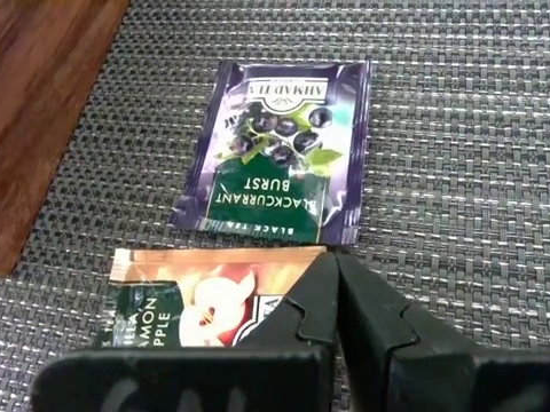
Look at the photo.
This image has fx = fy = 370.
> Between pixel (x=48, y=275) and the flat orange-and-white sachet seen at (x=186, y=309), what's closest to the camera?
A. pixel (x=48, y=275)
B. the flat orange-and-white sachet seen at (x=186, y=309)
B. the flat orange-and-white sachet seen at (x=186, y=309)
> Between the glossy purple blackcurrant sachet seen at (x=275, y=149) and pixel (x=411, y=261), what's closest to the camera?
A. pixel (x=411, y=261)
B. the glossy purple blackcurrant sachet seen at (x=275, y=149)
A. pixel (x=411, y=261)
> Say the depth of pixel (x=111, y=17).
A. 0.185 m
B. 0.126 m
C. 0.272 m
A. 0.185 m
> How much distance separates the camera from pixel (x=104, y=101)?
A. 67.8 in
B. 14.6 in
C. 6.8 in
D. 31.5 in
C. 6.8 in
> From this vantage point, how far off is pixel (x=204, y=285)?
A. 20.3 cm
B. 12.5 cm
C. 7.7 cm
B. 12.5 cm
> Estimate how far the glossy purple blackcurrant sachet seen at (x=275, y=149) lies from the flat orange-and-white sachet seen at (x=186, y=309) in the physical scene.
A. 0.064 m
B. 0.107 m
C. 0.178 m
A. 0.064 m
